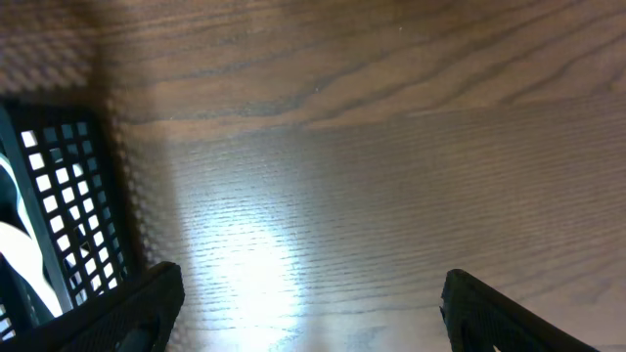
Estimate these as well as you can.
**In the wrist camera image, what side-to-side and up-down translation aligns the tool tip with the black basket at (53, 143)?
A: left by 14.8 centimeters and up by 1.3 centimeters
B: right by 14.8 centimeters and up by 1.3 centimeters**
A

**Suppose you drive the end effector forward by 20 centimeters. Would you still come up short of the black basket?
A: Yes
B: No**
B

